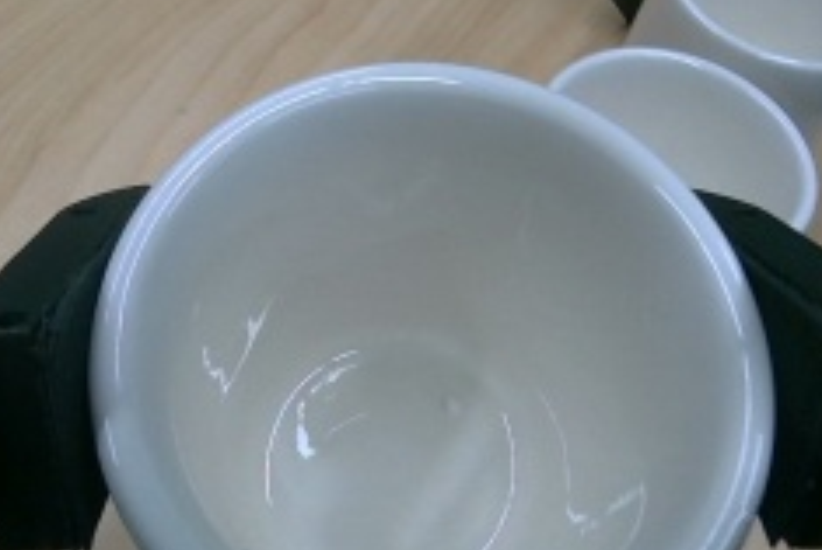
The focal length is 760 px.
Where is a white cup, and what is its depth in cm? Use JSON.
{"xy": [438, 425], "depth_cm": 10.3}
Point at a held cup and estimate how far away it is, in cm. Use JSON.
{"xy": [708, 127], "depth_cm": 18.6}
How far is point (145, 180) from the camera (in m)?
0.238
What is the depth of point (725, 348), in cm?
8.3
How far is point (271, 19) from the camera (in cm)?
28.2
